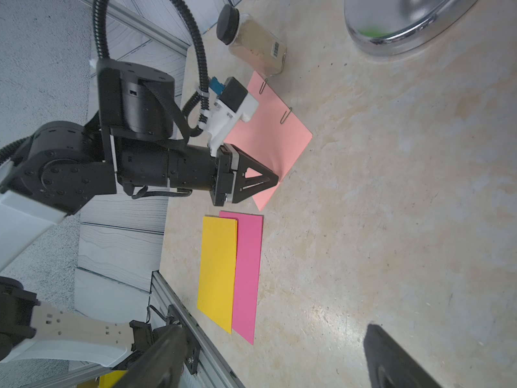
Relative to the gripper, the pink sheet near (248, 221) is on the left.
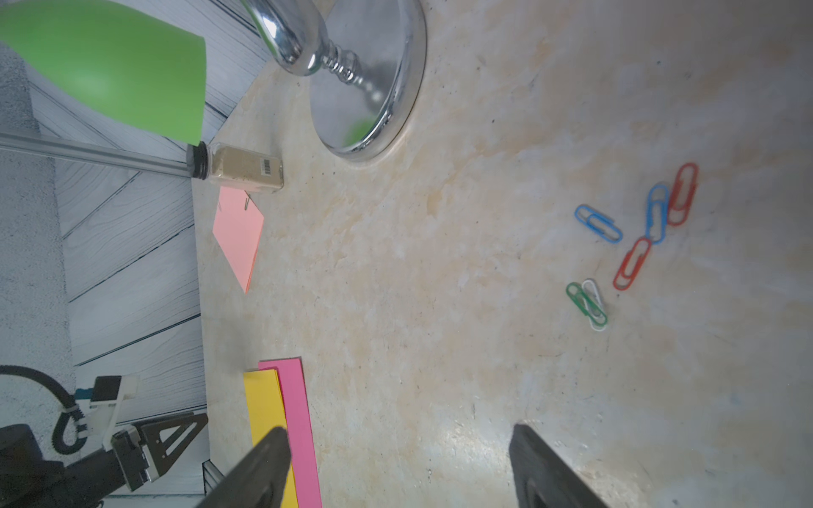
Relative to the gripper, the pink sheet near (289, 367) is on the left.
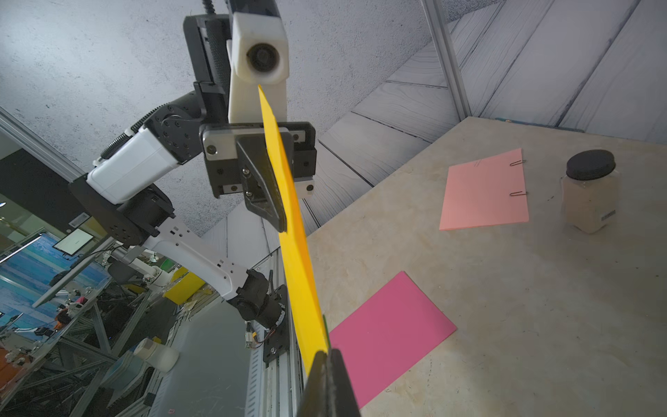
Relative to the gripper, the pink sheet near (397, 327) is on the right.
